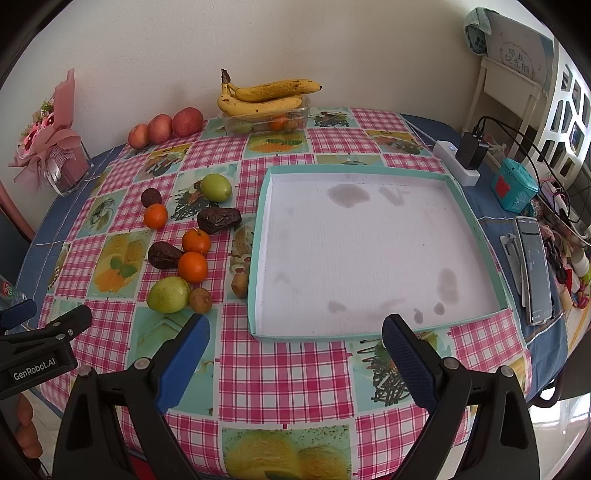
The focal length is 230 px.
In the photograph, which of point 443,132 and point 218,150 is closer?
point 218,150

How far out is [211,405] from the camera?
16.3 centimetres

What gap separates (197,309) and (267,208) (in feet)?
0.497

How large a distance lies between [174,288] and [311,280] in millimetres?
140

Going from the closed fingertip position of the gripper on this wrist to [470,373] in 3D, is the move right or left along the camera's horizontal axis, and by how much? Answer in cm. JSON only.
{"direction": "right", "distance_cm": 6.2}

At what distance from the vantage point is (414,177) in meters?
0.296

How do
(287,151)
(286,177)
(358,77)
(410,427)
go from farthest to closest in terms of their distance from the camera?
(358,77), (287,151), (286,177), (410,427)

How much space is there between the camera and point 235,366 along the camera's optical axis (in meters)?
0.188

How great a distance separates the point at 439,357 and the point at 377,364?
134 mm

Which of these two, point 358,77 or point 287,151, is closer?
point 287,151

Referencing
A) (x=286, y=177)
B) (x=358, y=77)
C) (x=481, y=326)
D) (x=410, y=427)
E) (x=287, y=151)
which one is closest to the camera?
(x=410, y=427)

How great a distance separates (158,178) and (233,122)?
17.6 cm

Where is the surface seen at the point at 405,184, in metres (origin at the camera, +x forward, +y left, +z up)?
(0.307, -0.171, 0.106)

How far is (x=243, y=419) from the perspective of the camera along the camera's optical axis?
157mm

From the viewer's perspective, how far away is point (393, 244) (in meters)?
0.251

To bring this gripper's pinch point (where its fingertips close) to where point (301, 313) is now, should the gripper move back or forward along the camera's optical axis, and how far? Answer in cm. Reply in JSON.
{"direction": "forward", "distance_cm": 8.5}

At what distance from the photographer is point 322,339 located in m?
0.180

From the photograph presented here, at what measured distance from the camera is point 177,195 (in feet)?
1.060

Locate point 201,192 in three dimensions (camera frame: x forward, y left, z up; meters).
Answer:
(0.321, 0.143, 0.095)

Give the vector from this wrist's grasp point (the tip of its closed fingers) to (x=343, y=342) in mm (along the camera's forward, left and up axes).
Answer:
(69, -45, -46)

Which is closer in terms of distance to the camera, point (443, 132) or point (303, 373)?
point (303, 373)

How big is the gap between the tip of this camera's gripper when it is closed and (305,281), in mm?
104

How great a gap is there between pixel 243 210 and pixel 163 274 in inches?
5.28

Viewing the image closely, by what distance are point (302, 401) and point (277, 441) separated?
0.148 feet

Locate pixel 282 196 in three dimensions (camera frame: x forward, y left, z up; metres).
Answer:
(0.300, 0.016, 0.077)

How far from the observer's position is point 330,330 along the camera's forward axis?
0.204m

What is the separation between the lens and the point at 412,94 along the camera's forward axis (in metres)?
0.429
